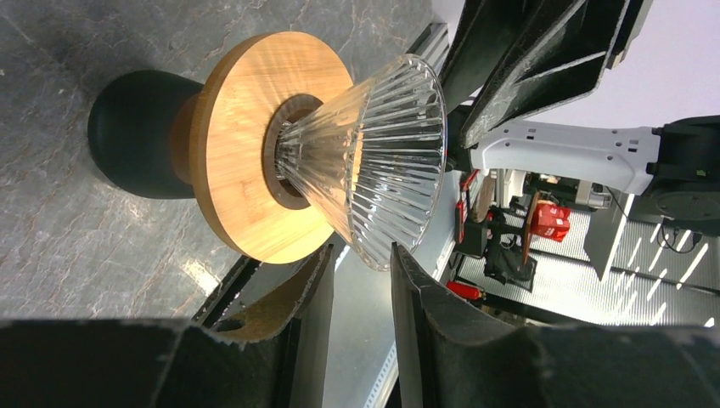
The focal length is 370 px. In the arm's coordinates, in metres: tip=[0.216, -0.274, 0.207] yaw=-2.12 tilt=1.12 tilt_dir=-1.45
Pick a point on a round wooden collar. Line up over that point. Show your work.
Round wooden collar: pixel (284, 65)
Going straight down, the gripper lands at: (261, 225)
Gap right in the picture ≈ 0.019 m
Gap up in the picture ≈ 0.074 m
Picture right, in the arm's axes = (cos(yaw), sin(yaw)) = (cos(-2.12), sin(-2.12)) = (-0.522, -0.853)
Picture up, in the arm's axes = (-sin(yaw), cos(yaw)) = (0.853, -0.522)
Move = gap right × picture right + gap up × picture up = 0.019 × (-0.522, -0.853) + 0.074 × (0.853, -0.522) = (0.053, -0.055) m
New position = tip + move = (0.216, -0.274) + (0.053, -0.055) = (0.269, -0.329) m
Distance to move = √(0.053² + (-0.055)²) = 0.076 m
Already lined up (within 0.02 m)? 0.076 ≥ 0.02, so no
